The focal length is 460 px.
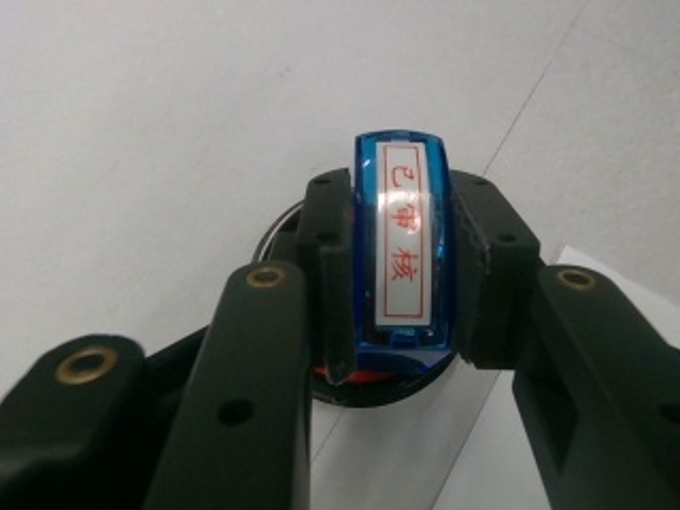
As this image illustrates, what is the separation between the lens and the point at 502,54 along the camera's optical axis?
180mm

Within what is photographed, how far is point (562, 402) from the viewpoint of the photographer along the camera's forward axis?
0.245 feet

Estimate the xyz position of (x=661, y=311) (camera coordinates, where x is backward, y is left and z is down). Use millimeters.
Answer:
(-145, -106, 18)

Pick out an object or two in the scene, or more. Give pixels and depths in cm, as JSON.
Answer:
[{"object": "blue stamp", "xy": [402, 243], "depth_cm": 10.0}]

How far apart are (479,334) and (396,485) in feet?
0.223

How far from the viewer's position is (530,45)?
18.1cm

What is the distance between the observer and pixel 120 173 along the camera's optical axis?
170 millimetres

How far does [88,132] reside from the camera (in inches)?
6.94

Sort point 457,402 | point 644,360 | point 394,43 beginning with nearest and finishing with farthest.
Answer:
point 644,360, point 457,402, point 394,43

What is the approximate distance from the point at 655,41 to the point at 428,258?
0.161m

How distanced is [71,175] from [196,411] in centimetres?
14.8

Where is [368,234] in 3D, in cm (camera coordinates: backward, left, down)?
(-10.1, -0.6, -0.4)

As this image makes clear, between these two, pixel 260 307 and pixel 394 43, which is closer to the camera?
pixel 260 307

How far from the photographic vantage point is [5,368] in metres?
0.149

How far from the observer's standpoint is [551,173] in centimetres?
16.2

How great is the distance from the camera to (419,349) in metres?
0.100

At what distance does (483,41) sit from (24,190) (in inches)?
7.15

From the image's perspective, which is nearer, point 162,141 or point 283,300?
point 283,300
